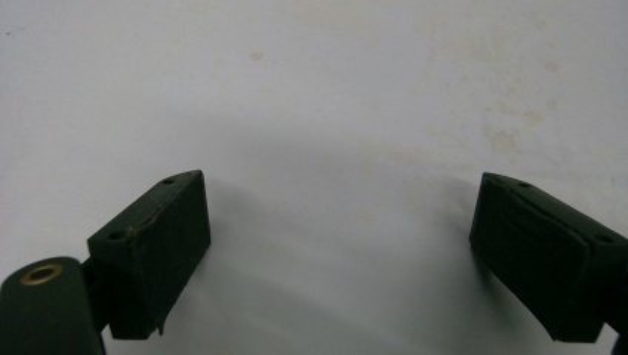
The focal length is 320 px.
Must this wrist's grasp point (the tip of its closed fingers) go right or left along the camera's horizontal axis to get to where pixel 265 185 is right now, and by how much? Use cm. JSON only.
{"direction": "left", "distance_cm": 2.6}

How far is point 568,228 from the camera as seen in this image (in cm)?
6.3

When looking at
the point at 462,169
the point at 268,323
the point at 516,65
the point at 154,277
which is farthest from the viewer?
the point at 516,65

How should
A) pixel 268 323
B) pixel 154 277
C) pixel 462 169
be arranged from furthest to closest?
pixel 462 169 → pixel 268 323 → pixel 154 277

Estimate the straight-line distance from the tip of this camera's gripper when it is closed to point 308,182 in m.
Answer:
0.01

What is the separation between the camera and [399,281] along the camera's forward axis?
101 mm

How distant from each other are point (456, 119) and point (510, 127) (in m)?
0.02

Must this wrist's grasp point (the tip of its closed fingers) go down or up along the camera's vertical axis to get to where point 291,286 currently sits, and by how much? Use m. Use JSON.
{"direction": "down", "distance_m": 0.027}

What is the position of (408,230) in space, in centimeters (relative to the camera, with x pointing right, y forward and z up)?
(3.2, 10.9, -1.8)

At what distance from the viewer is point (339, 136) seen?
124mm

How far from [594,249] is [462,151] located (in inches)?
2.68

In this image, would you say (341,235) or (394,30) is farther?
(394,30)

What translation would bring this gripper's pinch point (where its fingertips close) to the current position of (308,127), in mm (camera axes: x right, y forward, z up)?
(-11, 13, 26)

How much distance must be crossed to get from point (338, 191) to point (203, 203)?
47 millimetres

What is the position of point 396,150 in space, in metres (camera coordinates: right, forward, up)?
(0.031, 0.122, 0.010)

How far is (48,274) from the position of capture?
0.182 feet

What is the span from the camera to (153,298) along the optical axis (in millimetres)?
66

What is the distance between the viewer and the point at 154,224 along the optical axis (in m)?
0.07

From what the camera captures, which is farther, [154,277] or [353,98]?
[353,98]

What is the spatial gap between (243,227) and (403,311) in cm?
5.7

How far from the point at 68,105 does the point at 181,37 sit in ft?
0.18

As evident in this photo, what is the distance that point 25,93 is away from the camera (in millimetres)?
129

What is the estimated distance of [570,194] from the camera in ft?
0.38

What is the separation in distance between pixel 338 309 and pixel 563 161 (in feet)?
0.34

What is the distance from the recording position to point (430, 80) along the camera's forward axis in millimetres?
137

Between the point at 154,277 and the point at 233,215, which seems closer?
the point at 154,277

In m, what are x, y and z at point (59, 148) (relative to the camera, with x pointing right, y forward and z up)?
(-0.094, 0.119, 0.011)
